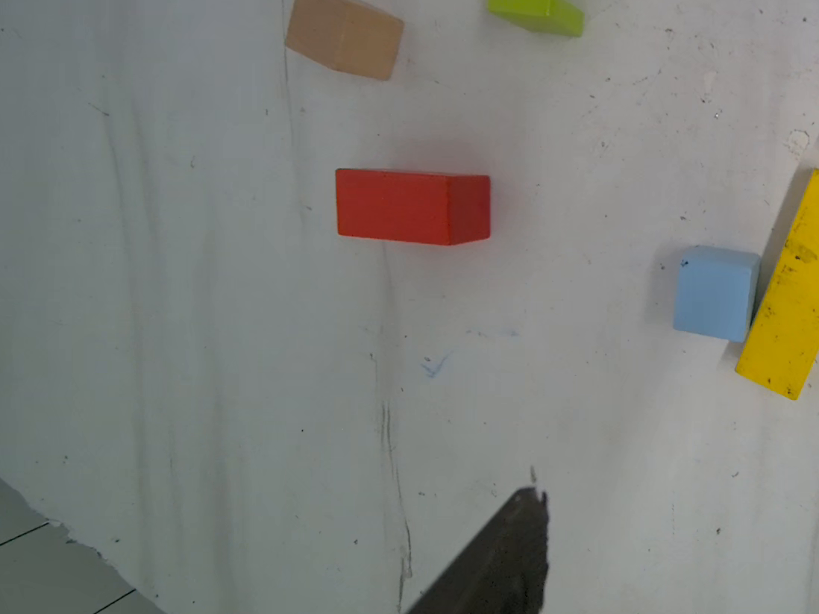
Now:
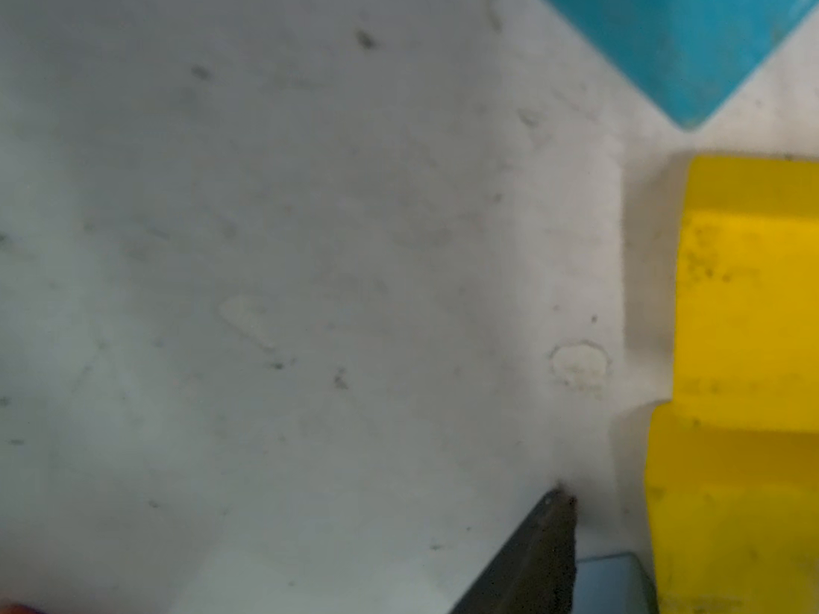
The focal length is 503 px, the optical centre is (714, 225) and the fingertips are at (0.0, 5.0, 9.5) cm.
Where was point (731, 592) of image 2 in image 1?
[816, 248]
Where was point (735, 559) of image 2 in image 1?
out of view
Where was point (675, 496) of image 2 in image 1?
[817, 172]
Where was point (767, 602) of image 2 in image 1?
out of view
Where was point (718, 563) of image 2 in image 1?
[814, 221]
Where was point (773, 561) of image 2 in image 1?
out of view
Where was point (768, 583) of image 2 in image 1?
out of view
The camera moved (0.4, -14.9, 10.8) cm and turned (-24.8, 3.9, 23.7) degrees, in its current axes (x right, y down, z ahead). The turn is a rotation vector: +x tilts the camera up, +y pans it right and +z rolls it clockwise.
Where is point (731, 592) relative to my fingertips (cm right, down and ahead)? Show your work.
In image 1: (816, 248)
Lens distortion: small
Corrected for the turn = (816, 248) rotated by (24.8, -3.9, -23.7) degrees = (742, -14)
Shift in y = -14 - 592 = -606 px
Pixels from centre = -14 - 225 = -239 px
Depth = (focal length × move down - pixels from centre × move ahead) / shift = (503 × (-14.9) - (-239) × 10.8) / (-606) = (-7494.7 - (-2581.2)) / (-606) = -4913.5 / (-606) = 8.1 cm
Right of the camera ≈ 0.3 cm
Down from the camera ≈ 5.6 cm
From the fingertips = (right, down, depth) - fingertips = (0.3, 5.6, 8.1) - (0.0, 5.0, 9.5) = (0.3, 0.6, -1.4) cm
Between the fingers? yes
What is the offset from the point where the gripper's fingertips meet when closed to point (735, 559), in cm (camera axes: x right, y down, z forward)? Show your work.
In image 1: out of view, so can't triangulate
Depth ≈ 7.8 cm
Right of the camera ≈ 0.3 cm
Down from the camera ≈ 4.9 cm
From the fingertips = (right, down, depth) - fingertips = (0.3, 4.9, 7.8) - (0.0, 5.0, 9.5) = (0.3, -0.1, -1.7) cm
Between the fingers? yes
